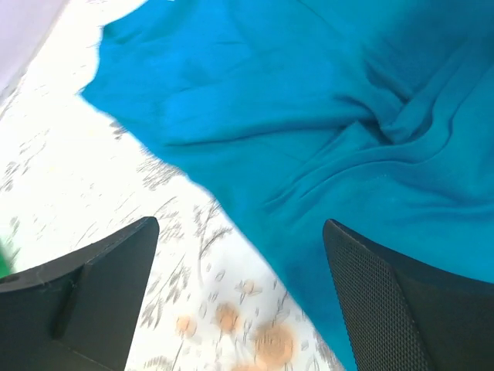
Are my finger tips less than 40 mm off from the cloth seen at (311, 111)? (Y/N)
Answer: N.
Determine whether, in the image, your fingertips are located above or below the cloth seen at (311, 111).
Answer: Below.
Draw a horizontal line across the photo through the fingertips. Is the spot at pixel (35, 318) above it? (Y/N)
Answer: N.
